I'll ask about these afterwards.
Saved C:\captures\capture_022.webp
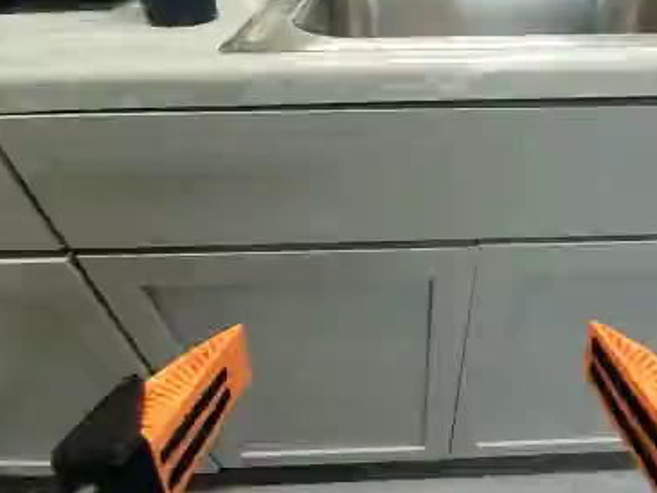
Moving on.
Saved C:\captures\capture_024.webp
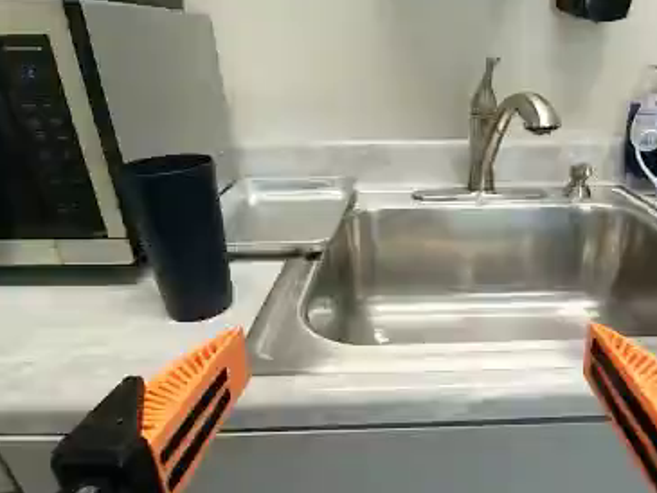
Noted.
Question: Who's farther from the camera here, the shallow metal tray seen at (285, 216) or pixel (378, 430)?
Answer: the shallow metal tray seen at (285, 216)

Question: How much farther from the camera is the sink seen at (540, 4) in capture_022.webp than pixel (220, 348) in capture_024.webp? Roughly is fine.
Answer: 20 in

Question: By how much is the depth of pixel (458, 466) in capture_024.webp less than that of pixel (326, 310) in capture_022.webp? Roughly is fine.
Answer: 7 in

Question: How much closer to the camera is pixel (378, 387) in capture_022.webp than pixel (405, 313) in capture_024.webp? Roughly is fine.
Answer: 5 in

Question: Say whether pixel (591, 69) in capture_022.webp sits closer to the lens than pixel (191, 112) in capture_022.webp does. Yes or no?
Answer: yes

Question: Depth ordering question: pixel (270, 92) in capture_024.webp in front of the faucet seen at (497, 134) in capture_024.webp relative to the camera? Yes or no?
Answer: no

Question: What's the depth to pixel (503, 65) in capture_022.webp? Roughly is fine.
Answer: 13 in

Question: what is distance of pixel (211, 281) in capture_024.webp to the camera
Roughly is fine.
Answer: 20 in

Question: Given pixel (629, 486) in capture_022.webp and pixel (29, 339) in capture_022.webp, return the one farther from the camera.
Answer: pixel (629, 486) in capture_022.webp

